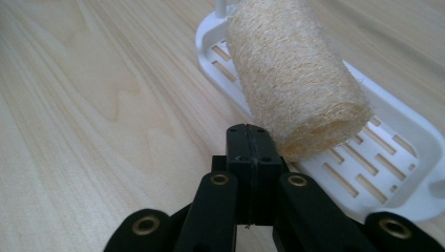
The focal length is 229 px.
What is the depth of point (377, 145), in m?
0.13
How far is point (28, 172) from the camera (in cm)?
12.6
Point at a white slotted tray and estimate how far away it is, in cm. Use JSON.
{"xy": [389, 157], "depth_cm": 12.7}
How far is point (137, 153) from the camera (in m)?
0.13
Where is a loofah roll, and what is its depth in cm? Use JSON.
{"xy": [296, 83], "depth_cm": 9.9}
